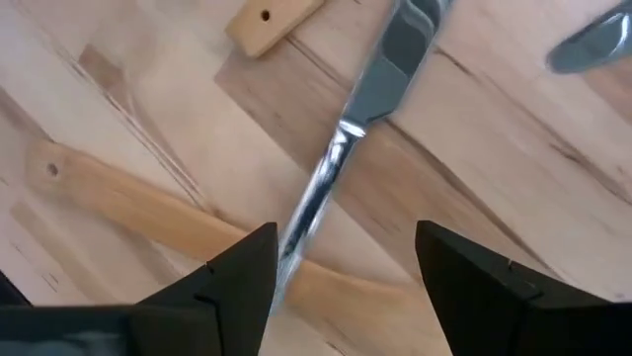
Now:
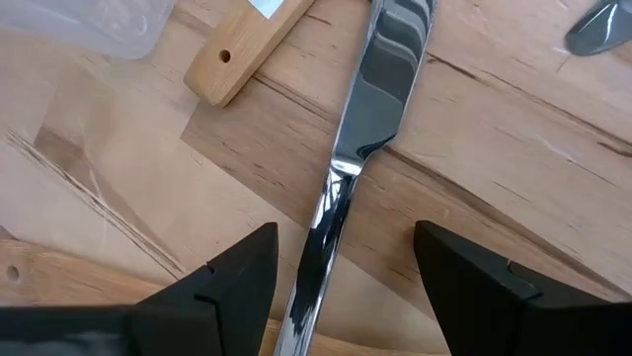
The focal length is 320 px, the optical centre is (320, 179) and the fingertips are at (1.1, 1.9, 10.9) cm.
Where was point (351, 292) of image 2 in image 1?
[335, 229]
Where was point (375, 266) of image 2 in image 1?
[357, 212]
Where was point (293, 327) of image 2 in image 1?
[285, 248]
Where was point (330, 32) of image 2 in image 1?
[358, 10]
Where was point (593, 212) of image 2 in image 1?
[534, 196]
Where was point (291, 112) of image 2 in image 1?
[313, 74]
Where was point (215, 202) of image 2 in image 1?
[235, 139]
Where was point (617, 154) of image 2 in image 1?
[563, 156]
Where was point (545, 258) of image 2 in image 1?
[490, 226]
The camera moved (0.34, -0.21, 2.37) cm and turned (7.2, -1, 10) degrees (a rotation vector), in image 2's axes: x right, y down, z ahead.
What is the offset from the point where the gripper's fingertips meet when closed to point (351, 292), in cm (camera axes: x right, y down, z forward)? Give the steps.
In image 1: (335, 229)
Lens distortion: small
Without the rotation = (335, 229) rotated by (-7.2, 1, -10) degrees = (353, 267)
Parallax in y = 267 - 292 = -25 px
Pixels from centre = 267 - 179 = 88 px
Depth = (focal length * move down - pixels from centre * move ahead) / parallax = (320 * (-0.21) - 88 * 2.37) / (-25) = (-67.2 - 208.56) / (-25) = -275.76 / (-25) = 11.0 cm
Right of the camera = (x - centre x) * depth / focal length = (351 - 320) * 11.0 / 320 = 1.1 cm
Down from the camera = (y - centre y) * depth / focal length = (292 - 179) * 11.0 / 320 = 3.9 cm
Offset = (right, down, depth) - fingertips = (1.1, 3.9, 11.0) - (1.1, 1.9, 10.9) = (0.0, 2.0, 0.1) cm
Between the fingers? no
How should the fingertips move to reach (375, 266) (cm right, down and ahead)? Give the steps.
In image 1: (357, 212)
Lens distortion: small
Without the rotation = (357, 212) rotated by (-7.2, 1, -10) degrees = (372, 246)
Parallax in y = 246 - 266 = -20 px
Pixels from centre = 246 - 179 = 67 px
Depth = (focal length * move down - pixels from centre * move ahead) / parallax = (320 * (-0.21) - 67 * 2.37) / (-20) = (-67.2 - 158.79) / (-20) = -225.99 / (-20) = 11.3 cm
Right of the camera = (x - centre x) * depth / focal length = (375 - 320) * 11.3 / 320 = 1.9 cm
Down from the camera = (y - centre y) * depth / focal length = (266 - 179) * 11.3 / 320 = 3.1 cm
Offset = (right, down, depth) - fingertips = (1.9, 3.1, 11.3) - (1.1, 1.9, 10.9) = (0.8, 1.2, 0.4) cm
Between the fingers? maybe
